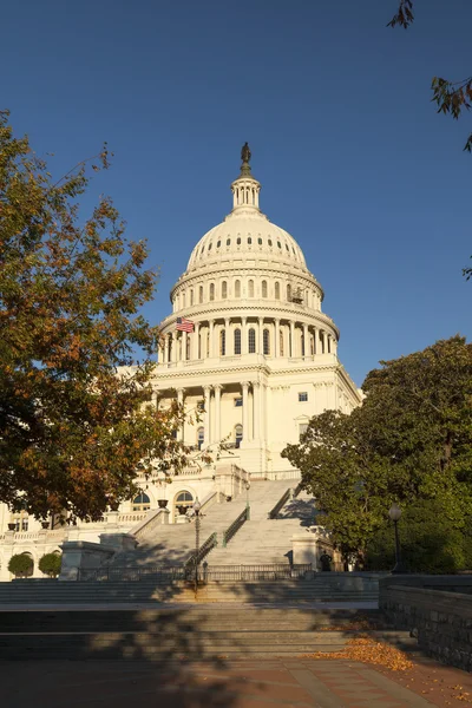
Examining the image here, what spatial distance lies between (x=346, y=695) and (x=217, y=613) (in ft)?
25.3

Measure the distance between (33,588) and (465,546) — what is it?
19.6m

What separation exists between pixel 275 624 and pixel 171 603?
11.1m

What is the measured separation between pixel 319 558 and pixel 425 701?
25459mm

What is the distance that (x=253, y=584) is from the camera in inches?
1161

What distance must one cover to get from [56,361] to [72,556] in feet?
76.0

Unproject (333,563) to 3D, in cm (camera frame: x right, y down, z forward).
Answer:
(507, 1091, 3781)

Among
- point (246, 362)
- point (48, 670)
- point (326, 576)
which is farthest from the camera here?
point (246, 362)

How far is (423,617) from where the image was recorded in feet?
49.9

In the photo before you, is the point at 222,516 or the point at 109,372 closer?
the point at 109,372

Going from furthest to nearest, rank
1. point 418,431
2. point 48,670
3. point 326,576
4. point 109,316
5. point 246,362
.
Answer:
point 246,362 → point 418,431 → point 326,576 → point 109,316 → point 48,670

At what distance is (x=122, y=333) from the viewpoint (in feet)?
55.8

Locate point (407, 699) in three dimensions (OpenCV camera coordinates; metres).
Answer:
(2.49, 5.01, 10.54)

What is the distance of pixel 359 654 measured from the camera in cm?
1463

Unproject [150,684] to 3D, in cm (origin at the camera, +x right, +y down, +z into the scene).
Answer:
(-140, 540, 1185)

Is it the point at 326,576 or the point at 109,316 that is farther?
the point at 326,576

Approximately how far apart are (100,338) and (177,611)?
7.26m

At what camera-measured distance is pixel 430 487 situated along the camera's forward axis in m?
36.1

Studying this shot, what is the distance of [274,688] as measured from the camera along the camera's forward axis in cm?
1135

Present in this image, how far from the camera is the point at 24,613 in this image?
59.9 ft

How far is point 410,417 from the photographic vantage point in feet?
127

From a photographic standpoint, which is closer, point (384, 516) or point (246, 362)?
point (384, 516)

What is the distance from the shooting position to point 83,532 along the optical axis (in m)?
50.2
